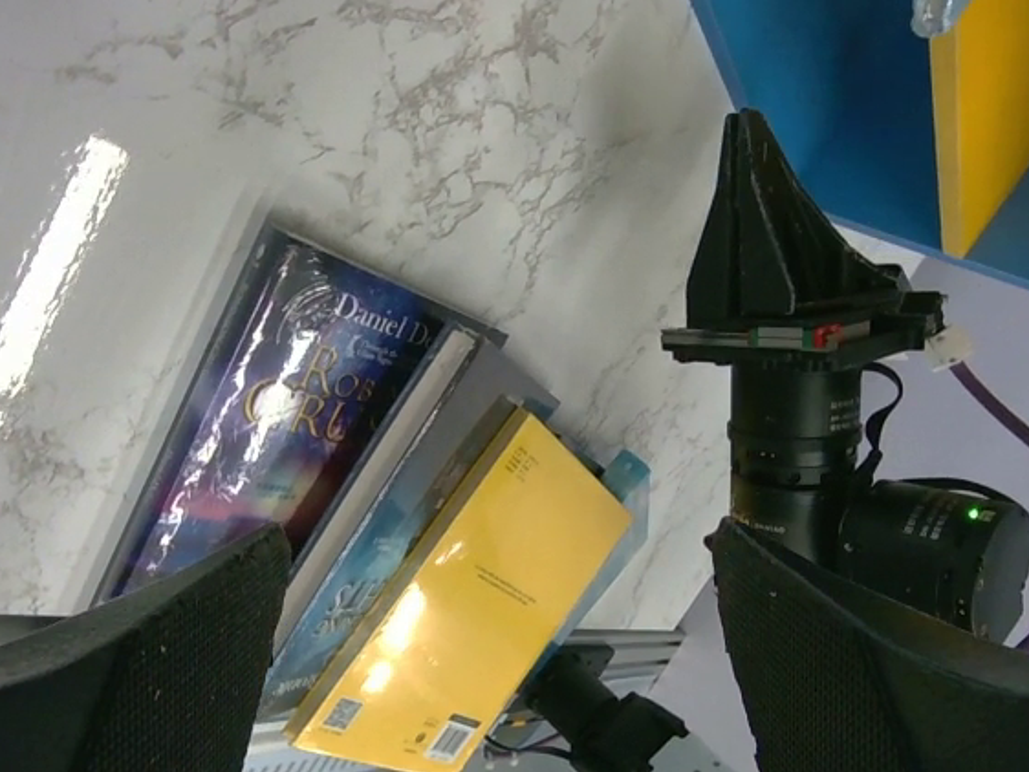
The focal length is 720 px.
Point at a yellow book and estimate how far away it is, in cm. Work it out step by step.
Position in the image: (429, 668)
Edge pixels: (362, 762), (579, 461)
Size in the image = √((579 − 362)² + (762 − 461)²) = 371 px
True size ≈ 21.6 cm
Distance from the camera = focal length × true size / size in the image = 720 × 21.6 / 371 = 41.9 cm
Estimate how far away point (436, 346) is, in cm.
32.8
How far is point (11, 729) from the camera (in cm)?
6.6
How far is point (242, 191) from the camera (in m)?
0.280
